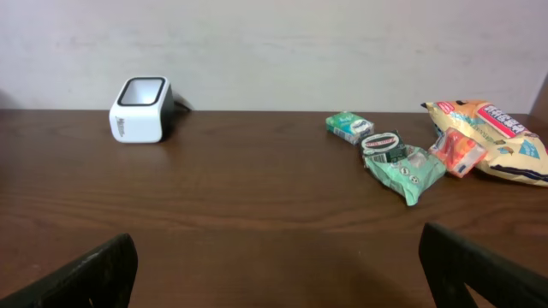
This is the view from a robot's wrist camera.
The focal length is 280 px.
<question>What distance is there between the spot at (25, 94) and the spot at (410, 276)?
a) 0.796m b) 0.481m</question>
<answer>a)</answer>
<question>What is the distance between the camera and the spot at (410, 276)?
a) 0.139m b) 0.277m</question>
<answer>b)</answer>
<question>In this picture, how far from the camera is the spot at (484, 234)?
a) 0.616m b) 0.169m c) 0.323m</question>
<answer>c)</answer>
<question>Which is nearest the camera out of the spot at (236, 220) and the spot at (25, 94)?
a) the spot at (25, 94) b) the spot at (236, 220)</question>
<answer>b)</answer>
